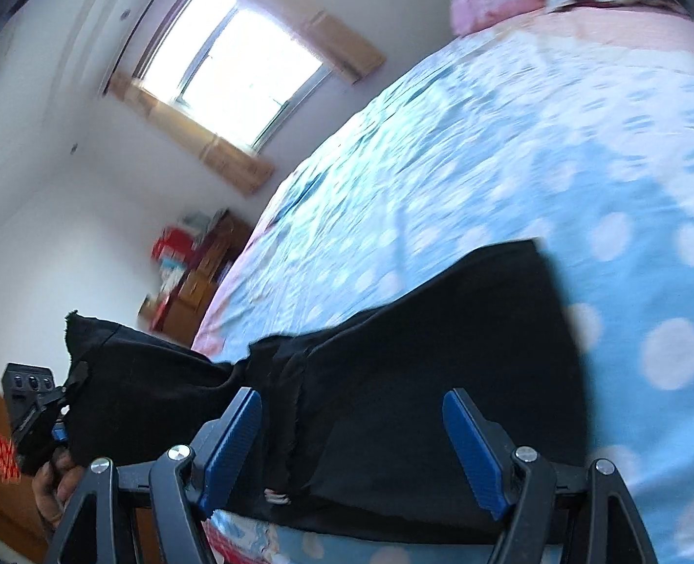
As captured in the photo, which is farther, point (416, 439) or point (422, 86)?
point (422, 86)

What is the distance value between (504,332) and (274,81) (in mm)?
2558

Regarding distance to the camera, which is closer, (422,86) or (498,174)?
(498,174)

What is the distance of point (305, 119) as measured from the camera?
2121 mm

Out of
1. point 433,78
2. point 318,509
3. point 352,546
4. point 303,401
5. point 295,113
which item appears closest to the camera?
point 352,546

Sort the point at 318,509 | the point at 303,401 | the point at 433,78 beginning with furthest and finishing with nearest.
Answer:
the point at 433,78 → the point at 303,401 → the point at 318,509

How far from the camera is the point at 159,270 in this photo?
7.946 ft

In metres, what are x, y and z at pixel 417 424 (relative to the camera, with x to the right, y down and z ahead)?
(0.041, 0.083, 0.158)

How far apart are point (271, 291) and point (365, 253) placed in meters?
0.287

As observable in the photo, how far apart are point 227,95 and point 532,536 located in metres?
2.809

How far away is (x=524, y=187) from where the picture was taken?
20.4 centimetres

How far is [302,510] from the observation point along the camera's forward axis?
7.35 inches

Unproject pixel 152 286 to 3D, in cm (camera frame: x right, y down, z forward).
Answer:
(-175.8, -0.4, 230.5)

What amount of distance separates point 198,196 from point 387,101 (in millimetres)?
2320

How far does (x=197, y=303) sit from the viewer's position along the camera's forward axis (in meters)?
1.975

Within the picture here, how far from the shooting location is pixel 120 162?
2291 millimetres

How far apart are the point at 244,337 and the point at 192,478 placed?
0.520m

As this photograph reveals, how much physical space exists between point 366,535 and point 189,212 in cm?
317.6

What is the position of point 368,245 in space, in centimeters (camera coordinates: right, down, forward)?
(2.7, -4.6, 36.8)

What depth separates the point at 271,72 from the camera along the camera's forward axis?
75.73 inches

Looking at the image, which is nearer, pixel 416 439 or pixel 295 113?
pixel 416 439

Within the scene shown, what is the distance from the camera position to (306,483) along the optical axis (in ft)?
0.635

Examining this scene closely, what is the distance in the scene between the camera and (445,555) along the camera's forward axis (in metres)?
0.103
